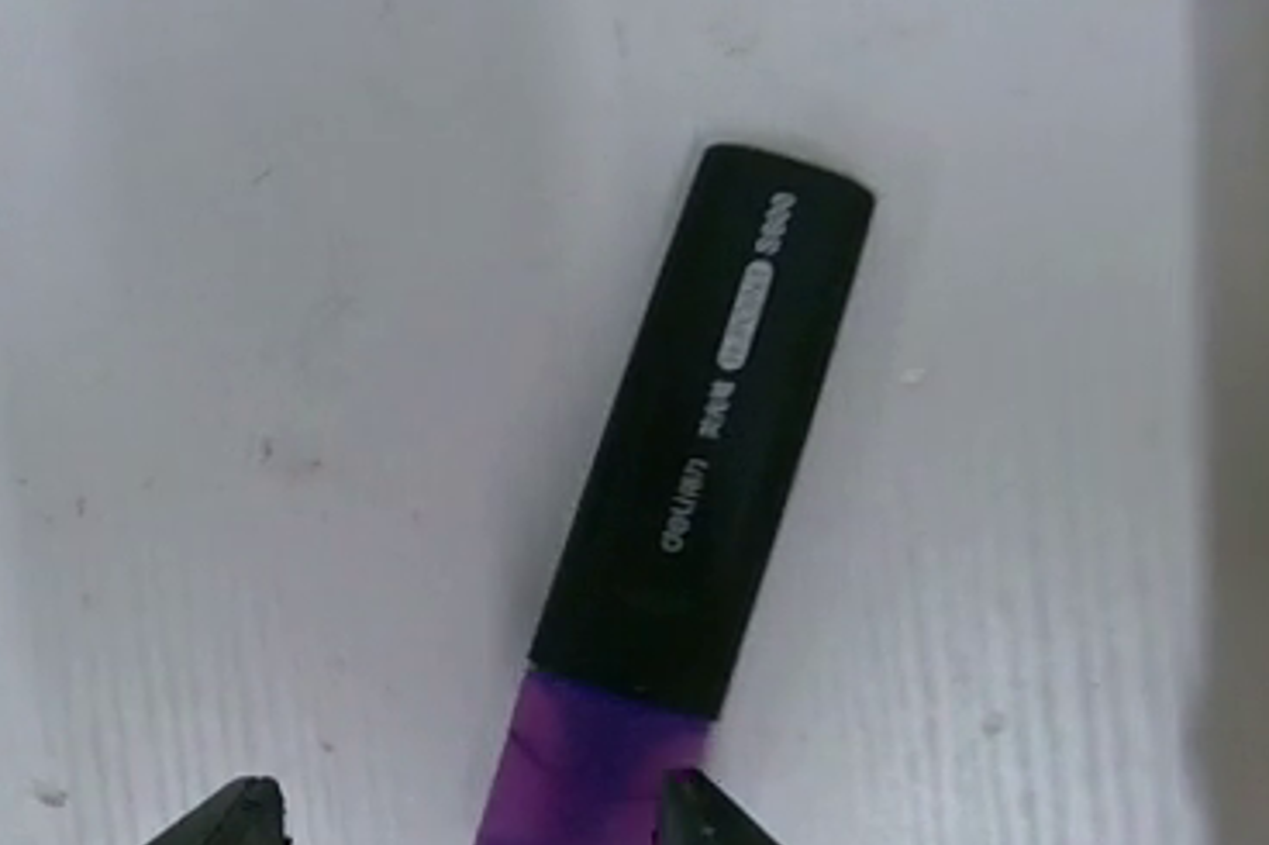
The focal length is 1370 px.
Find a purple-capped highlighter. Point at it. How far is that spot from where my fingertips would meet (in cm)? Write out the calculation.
Where the fingertips would meet: pixel (469, 803), depth ≈ 14.9 cm
Purple-capped highlighter: pixel (674, 529), depth ≈ 17.8 cm
Forward = object depth - fingertip depth = 17.8 - 14.9 = 2.9 cm
Right of the fingertips ≈ 2.6 cm
Down from the fingertips ≈ -3.2 cm
Straight-line distance = sqrt(forward^2 + right^2 + down^2) = sqrt(2.9^2 + 2.6^2 + (-3.2)^2) = 5.0 cm
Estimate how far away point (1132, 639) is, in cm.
18.4
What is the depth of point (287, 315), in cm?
19.5
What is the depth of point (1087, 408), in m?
0.181
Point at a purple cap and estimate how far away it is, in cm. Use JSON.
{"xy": [567, 826], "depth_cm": 18.3}
